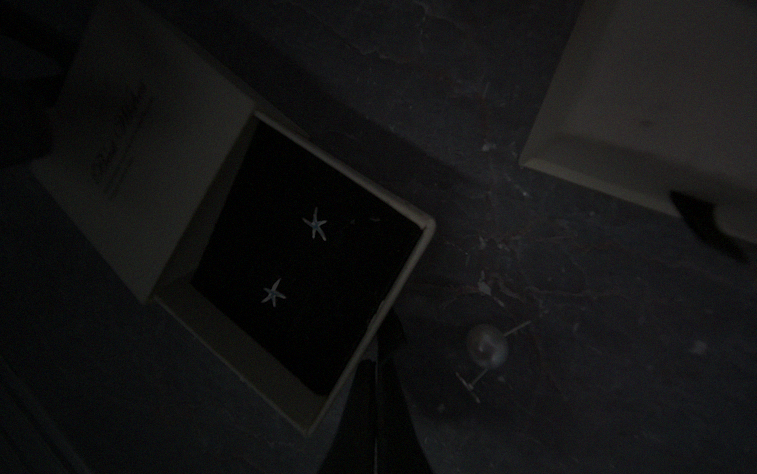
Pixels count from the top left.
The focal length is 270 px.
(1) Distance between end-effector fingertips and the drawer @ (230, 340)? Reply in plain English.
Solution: From the fingertips, the distance to the drawer @ (230, 340) comes to 0.064 m.
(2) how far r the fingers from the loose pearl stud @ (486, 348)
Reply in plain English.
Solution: The loose pearl stud @ (486, 348) is located 0.041 m from the end effector's fingertips.
